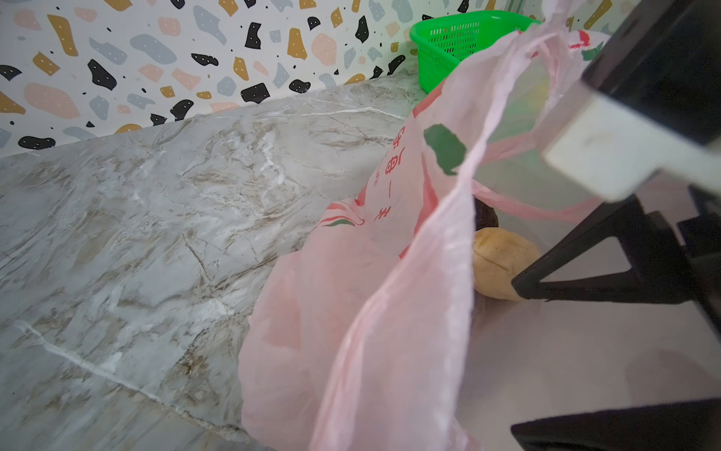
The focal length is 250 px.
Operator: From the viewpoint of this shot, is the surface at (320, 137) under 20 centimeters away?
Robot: no
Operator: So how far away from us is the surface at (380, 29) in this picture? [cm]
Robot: 56.9
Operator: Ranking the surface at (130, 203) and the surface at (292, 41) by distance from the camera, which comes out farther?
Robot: surface at (292, 41)
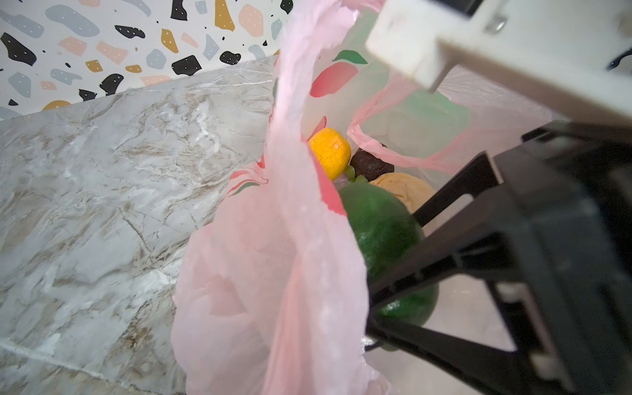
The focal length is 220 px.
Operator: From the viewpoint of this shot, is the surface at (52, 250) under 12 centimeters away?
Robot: no
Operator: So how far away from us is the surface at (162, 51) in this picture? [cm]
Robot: 46.5
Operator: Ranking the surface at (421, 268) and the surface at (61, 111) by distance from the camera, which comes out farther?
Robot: surface at (61, 111)
